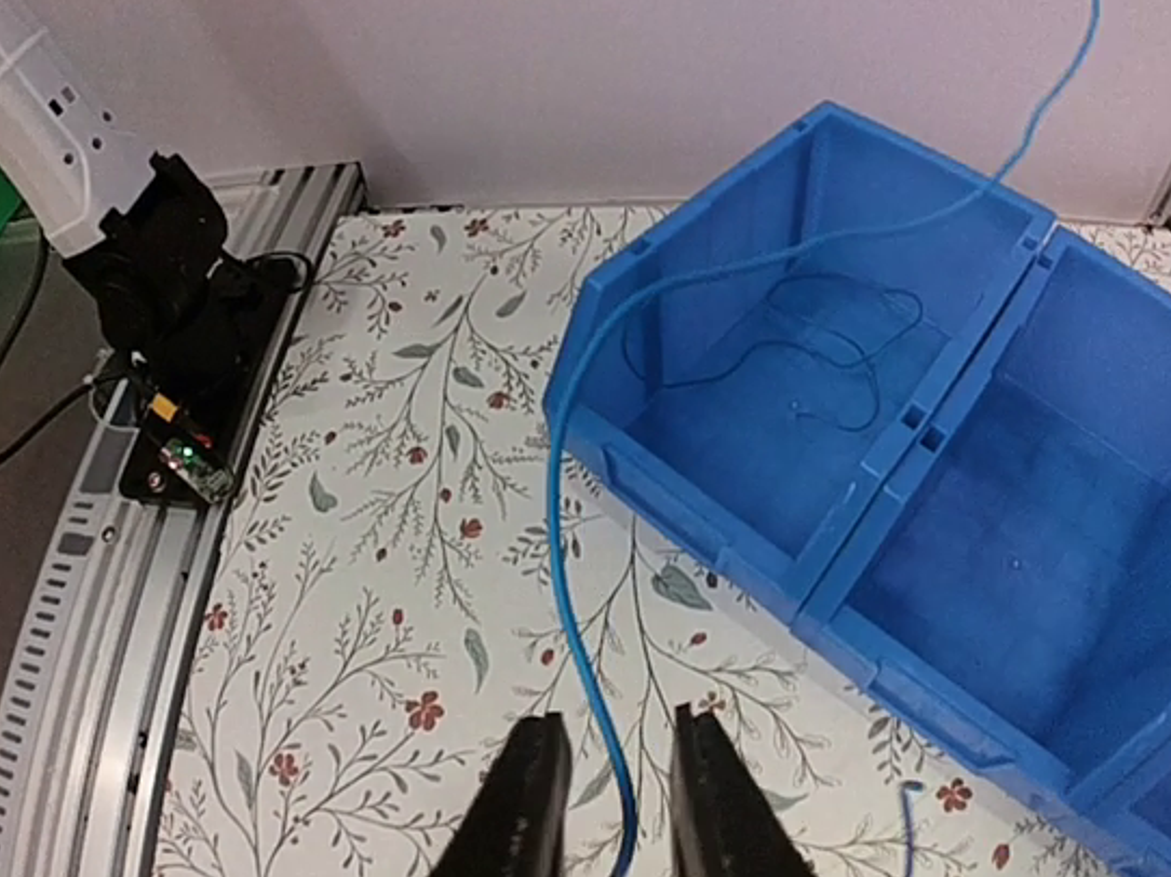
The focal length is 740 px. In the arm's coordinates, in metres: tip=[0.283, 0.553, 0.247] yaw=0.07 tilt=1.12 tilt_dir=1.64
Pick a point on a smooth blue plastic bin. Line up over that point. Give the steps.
Smooth blue plastic bin: pixel (1027, 597)
Going straight down, the gripper lands at: (624, 826)
Error right in the picture ~ 0.210 m
Error up in the picture ~ 0.091 m
Picture right, in the arm's axes = (cos(yaw), sin(yaw)) = (cos(0.07), sin(0.07)) = (0.998, 0.070)
Picture up, in the arm's axes = (-sin(yaw), cos(yaw)) = (-0.070, 0.998)
Move = error right * picture right + error up * picture up = 0.210 * (0.998, 0.070) + 0.091 * (-0.070, 0.998) = (0.203, 0.106) m
Target = tip + move = (0.283, 0.553) + (0.203, 0.106) = (0.486, 0.659) m
Distance to move = sqrt(0.203**2 + 0.106**2) = 0.229 m
Lined up before moving (within 0.02 m)? 0.229 >= 0.02, so no
